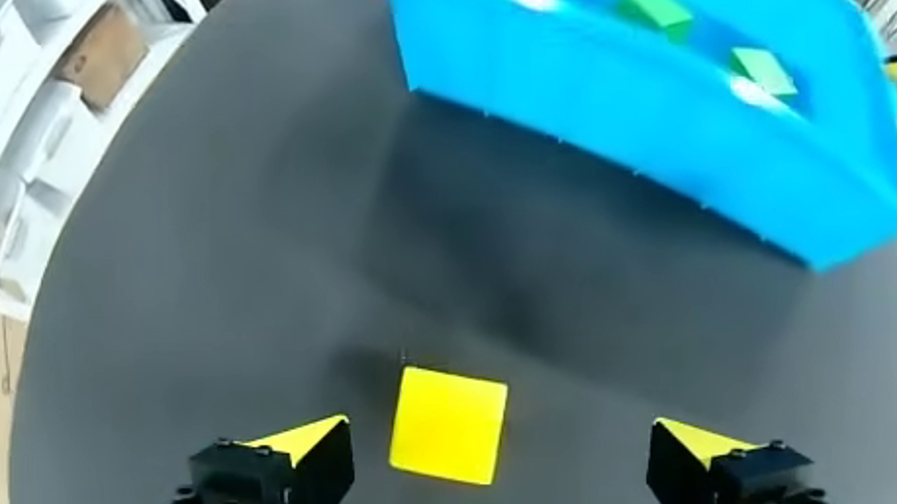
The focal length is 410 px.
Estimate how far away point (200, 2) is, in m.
0.86
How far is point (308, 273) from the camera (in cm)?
15.1
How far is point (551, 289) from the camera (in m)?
0.15
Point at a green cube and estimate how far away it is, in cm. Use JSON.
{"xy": [651, 8], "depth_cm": 15.7}
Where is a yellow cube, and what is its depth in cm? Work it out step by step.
Position in the image: (447, 426)
Edge pixels: (396, 416), (499, 435)
Span in the image = √((499 - 396)² + (435 - 416)²) = 105 px
True span ≈ 3.0 cm
Distance from the camera = focal length · true span / span in the image = 410 · 3.0 / 105 = 11.7 cm
